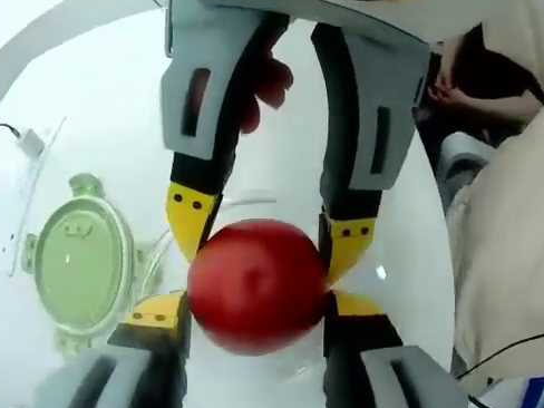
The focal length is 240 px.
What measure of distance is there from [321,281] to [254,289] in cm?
3.6

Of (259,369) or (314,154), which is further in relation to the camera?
(314,154)

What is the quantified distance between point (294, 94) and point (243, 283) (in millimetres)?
261

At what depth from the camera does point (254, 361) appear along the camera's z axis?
0.17 m

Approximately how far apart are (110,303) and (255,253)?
0.18 metres

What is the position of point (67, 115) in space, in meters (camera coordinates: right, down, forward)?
(-0.356, -0.155, 0.275)

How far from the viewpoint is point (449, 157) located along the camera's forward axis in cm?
40.5

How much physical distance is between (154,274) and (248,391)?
0.14 m

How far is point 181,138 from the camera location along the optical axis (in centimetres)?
9.0

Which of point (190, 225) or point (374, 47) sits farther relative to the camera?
point (190, 225)

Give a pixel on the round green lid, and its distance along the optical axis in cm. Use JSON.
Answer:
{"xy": [84, 261], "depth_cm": 18.9}

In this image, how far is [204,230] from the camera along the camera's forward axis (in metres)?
0.12

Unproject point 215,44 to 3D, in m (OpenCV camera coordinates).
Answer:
(-0.019, -0.056, 0.067)

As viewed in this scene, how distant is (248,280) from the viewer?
9.5 centimetres

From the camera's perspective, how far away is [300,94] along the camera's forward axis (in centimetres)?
28.4

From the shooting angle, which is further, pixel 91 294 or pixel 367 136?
pixel 91 294

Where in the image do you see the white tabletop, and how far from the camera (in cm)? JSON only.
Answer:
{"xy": [107, 95], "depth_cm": 28.9}

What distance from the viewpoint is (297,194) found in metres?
0.23

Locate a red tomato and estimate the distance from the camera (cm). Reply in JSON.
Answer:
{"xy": [258, 287], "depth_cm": 9.4}

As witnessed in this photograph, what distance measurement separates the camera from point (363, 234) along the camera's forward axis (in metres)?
0.11
